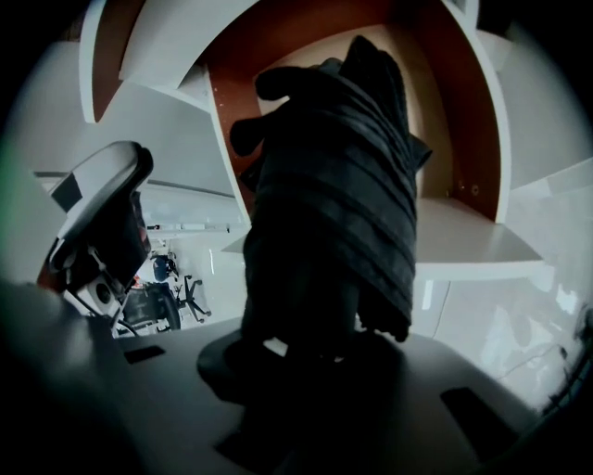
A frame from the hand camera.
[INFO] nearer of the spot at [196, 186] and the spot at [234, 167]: the spot at [234, 167]
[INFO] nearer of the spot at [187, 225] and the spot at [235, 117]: the spot at [235, 117]
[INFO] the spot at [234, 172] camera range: 6.6in
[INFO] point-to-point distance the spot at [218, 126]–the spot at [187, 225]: 35.7in
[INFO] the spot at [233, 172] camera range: 6.4in
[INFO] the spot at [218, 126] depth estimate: 5.4in
